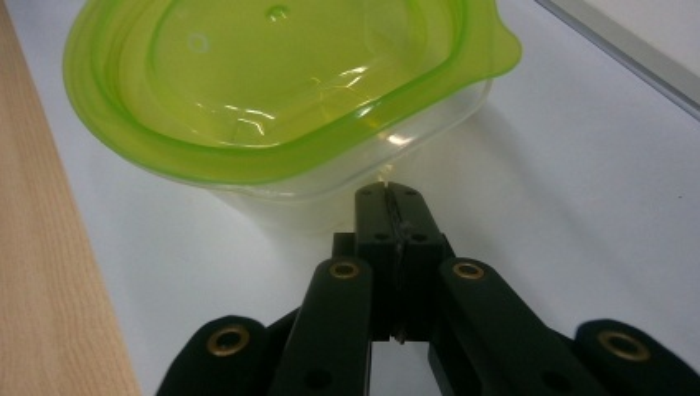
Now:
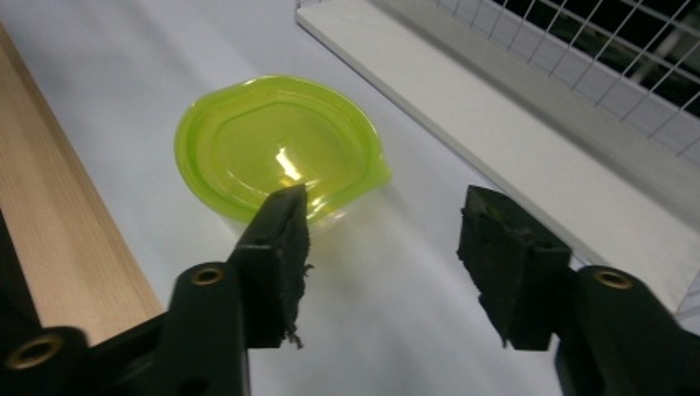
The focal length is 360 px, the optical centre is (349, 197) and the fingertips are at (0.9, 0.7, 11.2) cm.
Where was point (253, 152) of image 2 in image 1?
[228, 52]
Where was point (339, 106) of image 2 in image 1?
out of view
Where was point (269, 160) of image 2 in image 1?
[264, 55]
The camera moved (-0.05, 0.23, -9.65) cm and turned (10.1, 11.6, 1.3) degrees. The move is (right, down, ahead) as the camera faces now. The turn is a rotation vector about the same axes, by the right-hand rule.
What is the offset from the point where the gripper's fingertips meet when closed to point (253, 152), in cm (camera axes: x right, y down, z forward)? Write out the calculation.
Match in image 1: (228, 52)
Lens distortion: small
Corrected for the turn = (228, 52) rotated by (-10.1, -11.6, -1.3) degrees = (146, 116)
Disparity in x = 146 - 253 = -107 px
Pixels from centre = 146 - 349 = -203 px
Depth = (focal length × move right - pixels from centre × move ahead) / disparity = (360 × (-0.05) - (-203) × (-9.65)) / (-107) = (-18 - 1958.95) / (-107) = -1976.95 / (-107) = 18.5 cm
Right of the camera = (x - centre x) × depth / focal length = (253 - 349) × 18.5 / 360 = -4.9 cm
Down from the camera = (y - centre y) × depth / focal length = (152 - 197) × 18.5 / 360 = -2.3 cm
Offset = (right, down, depth) - fingertips = (-4.9, -2.3, 18.5) - (0.9, 0.7, 11.2) = (-5.8, -3.0, 7.3) cm
Between the fingers? no
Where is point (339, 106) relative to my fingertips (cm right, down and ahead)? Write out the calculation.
Match in image 1: out of view, so can't triangulate
Depth ≈ 20.4 cm
Right of the camera = (x - centre x) × depth / focal length = (339 - 349) × 20.4 / 360 = -0.6 cm
Down from the camera = (y - centre y) × depth / focal length = (106 - 197) × 20.4 / 360 = -5.2 cm
Offset = (right, down, depth) - fingertips = (-0.6, -5.2, 20.4) - (0.9, 0.7, 11.2) = (-1.5, -5.9, 9.2) cm
Between the fingers? no
